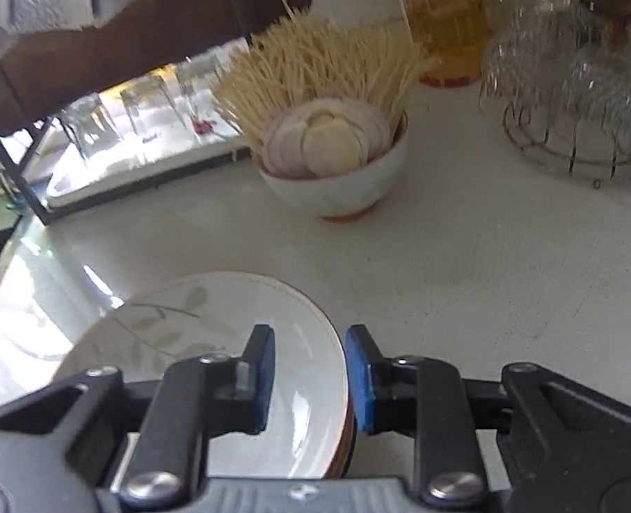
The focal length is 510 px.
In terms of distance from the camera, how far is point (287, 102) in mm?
363

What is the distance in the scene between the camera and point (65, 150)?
2.037 feet

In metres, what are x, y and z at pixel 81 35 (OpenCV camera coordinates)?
(-0.236, -0.218, 0.446)

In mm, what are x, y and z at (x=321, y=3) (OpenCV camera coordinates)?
(7, -281, 529)

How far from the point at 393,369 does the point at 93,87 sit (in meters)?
0.511

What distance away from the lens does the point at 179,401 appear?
0.081 metres

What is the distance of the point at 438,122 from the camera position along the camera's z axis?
45.9cm

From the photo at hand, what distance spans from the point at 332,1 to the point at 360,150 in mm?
296

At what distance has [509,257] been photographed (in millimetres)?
327

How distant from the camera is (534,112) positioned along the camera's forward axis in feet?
1.369

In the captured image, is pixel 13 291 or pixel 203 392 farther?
pixel 13 291

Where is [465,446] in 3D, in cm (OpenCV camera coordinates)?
(2.1, 2.7, 6.7)

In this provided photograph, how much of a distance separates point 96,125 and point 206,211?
0.638ft

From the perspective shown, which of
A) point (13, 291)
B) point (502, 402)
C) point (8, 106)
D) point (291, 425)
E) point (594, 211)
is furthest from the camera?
point (8, 106)

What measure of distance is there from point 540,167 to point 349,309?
19.4 centimetres

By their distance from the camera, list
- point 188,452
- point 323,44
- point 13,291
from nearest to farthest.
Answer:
point 188,452 → point 323,44 → point 13,291

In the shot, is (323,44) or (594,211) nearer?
(594,211)

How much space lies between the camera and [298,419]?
0.271 metres

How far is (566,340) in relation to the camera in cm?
27.2

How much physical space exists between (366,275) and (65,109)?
0.392 m

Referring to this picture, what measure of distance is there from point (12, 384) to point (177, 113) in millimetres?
322

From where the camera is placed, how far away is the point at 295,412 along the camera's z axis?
0.276 metres

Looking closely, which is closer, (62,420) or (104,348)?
(62,420)
